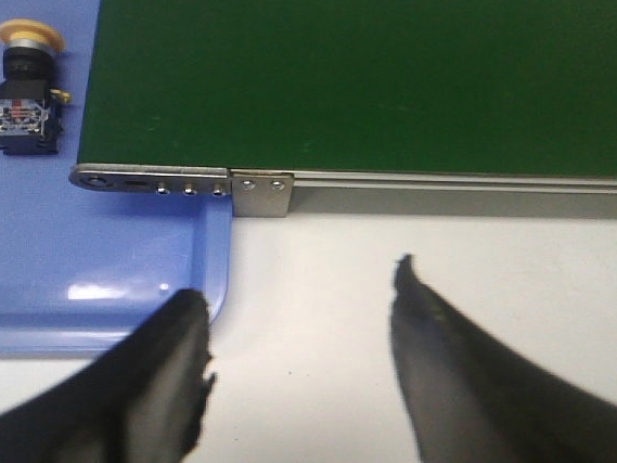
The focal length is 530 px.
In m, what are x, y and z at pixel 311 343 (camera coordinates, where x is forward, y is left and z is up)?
(0.323, -0.002, -0.066)

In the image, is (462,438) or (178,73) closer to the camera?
(462,438)

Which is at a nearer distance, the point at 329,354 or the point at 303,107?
the point at 303,107

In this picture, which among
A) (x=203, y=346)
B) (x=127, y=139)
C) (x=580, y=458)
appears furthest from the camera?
(x=127, y=139)

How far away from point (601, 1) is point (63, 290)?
1.224 feet

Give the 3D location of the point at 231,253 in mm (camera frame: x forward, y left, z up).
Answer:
(334, 48, -13)

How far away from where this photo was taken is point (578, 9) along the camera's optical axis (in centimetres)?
32.6

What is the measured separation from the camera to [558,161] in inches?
11.74

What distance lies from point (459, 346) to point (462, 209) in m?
0.28

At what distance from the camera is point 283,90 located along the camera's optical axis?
0.956 feet

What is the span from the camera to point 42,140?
1.044 ft

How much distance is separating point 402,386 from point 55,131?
29.4 cm

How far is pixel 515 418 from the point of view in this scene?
0.07 meters

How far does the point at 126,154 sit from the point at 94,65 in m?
0.06

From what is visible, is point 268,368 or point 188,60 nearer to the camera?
point 188,60

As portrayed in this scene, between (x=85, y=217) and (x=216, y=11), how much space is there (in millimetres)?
148

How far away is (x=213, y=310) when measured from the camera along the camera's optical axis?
0.30 metres

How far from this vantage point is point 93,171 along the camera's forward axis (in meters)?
0.27

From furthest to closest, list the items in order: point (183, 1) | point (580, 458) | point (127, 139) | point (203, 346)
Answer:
1. point (183, 1)
2. point (127, 139)
3. point (203, 346)
4. point (580, 458)

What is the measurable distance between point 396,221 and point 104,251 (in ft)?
0.60

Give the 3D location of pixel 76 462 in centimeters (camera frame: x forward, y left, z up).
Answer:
(6.9, 2.9, -2.9)

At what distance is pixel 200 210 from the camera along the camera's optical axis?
1.070ft

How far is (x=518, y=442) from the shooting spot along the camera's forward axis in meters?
0.07
